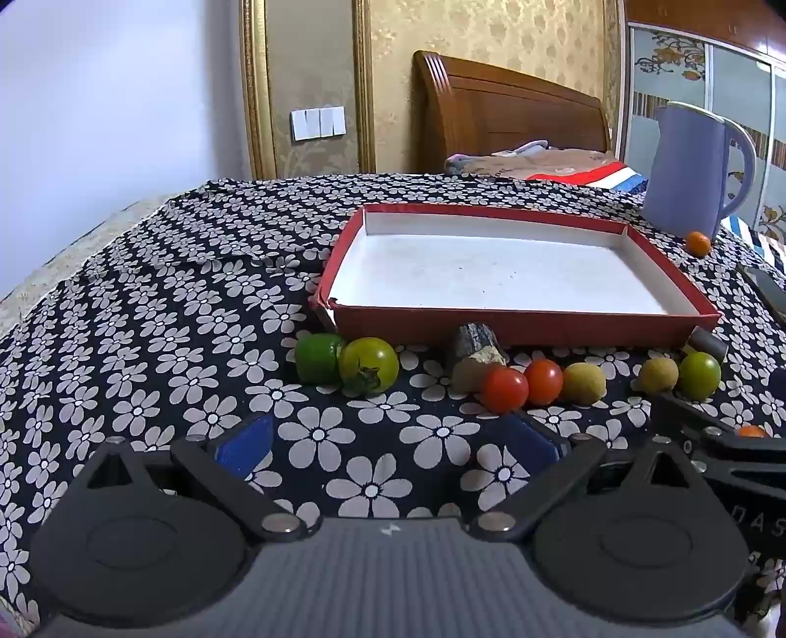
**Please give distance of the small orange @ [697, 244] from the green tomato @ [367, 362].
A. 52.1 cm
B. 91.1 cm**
A. 52.1 cm

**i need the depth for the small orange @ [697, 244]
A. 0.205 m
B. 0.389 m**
B. 0.389 m

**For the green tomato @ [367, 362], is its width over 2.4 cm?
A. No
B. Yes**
B. Yes

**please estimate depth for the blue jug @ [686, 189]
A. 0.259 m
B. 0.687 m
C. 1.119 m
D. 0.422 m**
D. 0.422 m

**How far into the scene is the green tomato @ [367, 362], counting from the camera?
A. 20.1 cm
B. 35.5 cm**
A. 20.1 cm

